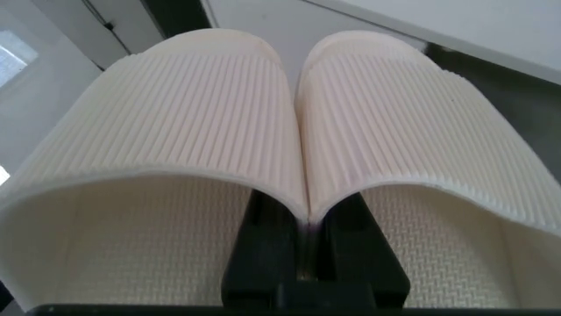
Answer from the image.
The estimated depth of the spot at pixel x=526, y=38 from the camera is 25.2 cm.
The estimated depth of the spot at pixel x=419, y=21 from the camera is 27.3 cm.
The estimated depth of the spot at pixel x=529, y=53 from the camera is 24.3 cm.
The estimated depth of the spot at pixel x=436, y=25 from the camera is 26.8 cm.
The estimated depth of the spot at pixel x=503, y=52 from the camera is 24.7 cm.
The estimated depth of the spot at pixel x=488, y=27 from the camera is 26.2 cm.
